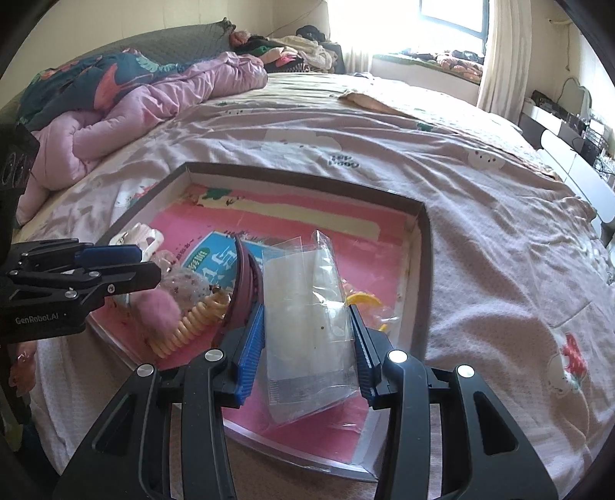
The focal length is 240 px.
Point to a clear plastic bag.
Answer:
[308,319]

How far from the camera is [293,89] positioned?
0.83 metres

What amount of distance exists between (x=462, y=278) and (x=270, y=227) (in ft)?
0.63

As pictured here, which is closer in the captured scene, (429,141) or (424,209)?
(424,209)

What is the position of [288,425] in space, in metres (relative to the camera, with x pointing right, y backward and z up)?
(-0.010, -0.118, -0.107)

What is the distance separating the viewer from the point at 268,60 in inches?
54.15

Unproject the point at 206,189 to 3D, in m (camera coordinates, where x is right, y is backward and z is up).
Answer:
(-0.130, -0.287, 0.084)

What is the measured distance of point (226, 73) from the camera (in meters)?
0.77

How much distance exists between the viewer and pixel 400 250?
211mm

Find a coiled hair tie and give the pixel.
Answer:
[192,327]

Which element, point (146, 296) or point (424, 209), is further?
point (424, 209)

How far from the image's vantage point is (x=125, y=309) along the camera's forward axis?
14.9 centimetres

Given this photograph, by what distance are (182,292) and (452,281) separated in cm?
22.7

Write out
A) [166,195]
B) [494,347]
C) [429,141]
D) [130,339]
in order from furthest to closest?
[429,141], [166,195], [130,339], [494,347]

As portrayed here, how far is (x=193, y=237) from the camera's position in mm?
226

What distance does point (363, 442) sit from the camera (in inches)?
4.24

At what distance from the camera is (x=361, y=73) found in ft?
5.73

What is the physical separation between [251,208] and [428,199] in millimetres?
211

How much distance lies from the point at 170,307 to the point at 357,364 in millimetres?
124

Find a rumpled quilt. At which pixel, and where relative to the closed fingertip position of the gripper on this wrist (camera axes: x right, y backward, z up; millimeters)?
(127, 115), offset (-548, -348, 456)
